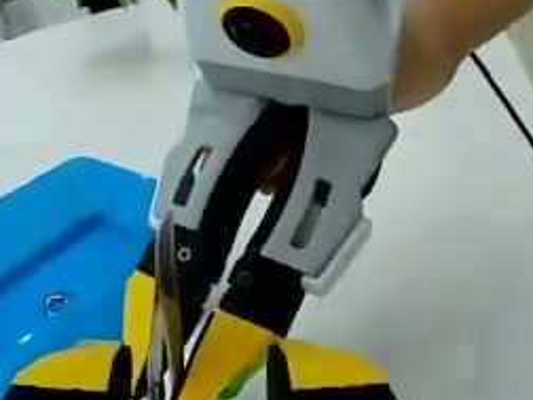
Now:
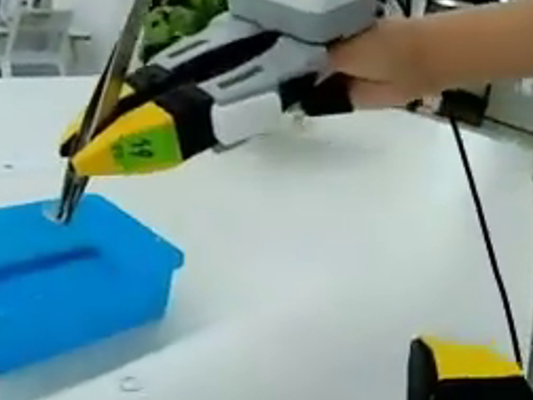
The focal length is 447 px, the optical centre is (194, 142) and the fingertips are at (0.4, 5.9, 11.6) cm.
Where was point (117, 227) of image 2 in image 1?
[111, 184]
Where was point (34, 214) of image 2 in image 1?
[22, 201]
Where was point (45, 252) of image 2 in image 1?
[45, 242]
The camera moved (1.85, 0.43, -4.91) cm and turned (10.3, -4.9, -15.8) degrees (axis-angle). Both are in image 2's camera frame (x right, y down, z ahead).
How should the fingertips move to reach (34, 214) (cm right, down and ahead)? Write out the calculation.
In image 1: (22, 201)
Lens distortion: too large to triangulate
Depth ≈ 34.0 cm
Right of the camera ≈ -12.8 cm
Down from the camera ≈ 5.8 cm
Offset = (right, down, depth) - fingertips = (-12.8, 5.8, 34.0) - (0.4, 5.9, 11.6) = (-13.2, -0.1, 22.4) cm
If I closed now, would that point be between the fingertips? no
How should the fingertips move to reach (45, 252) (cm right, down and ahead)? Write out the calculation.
In image 1: (45, 242)
Lens distortion: too large to triangulate
Depth ≈ 35.0 cm
Right of the camera ≈ -12.4 cm
Down from the camera ≈ 9.2 cm
Offset = (right, down, depth) - fingertips = (-12.4, 9.2, 35.0) - (0.4, 5.9, 11.6) = (-12.8, 3.3, 23.4) cm
If I closed now, would that point be between the fingertips? no
